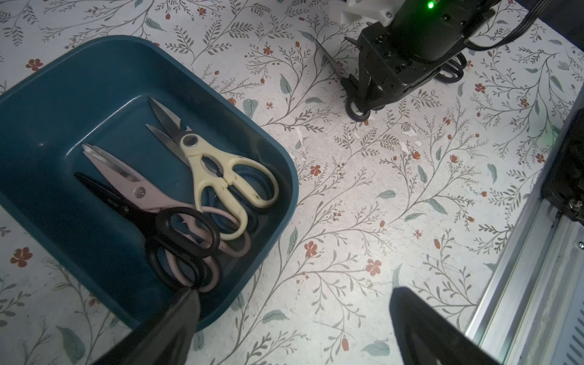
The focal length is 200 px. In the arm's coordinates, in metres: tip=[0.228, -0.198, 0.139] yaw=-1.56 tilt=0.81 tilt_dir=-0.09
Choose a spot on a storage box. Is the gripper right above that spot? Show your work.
Storage box: pixel (79, 79)
Going straight down, the gripper lands at: (279, 275)
Error right in the picture ≈ -0.198 m
Error up in the picture ≈ 0.168 m
Picture right, in the arm's axes = (cos(yaw), sin(yaw)) = (cos(-1.56), sin(-1.56)) = (0.011, -1.000)
Picture up, in the arm's axes = (-sin(yaw), cos(yaw)) = (1.000, 0.011)
Move = error right × picture right + error up × picture up = -0.198 × (0.011, -1.000) + 0.168 × (1.000, 0.011) = (0.166, 0.200) m
New position = tip + move = (0.228, -0.198) + (0.166, 0.200) = (0.394, 0.002) m
Distance to move = √(0.166² + 0.200²) = 0.260 m
Lined up (within 0.02 m)? 0.260 ≥ 0.02, so no
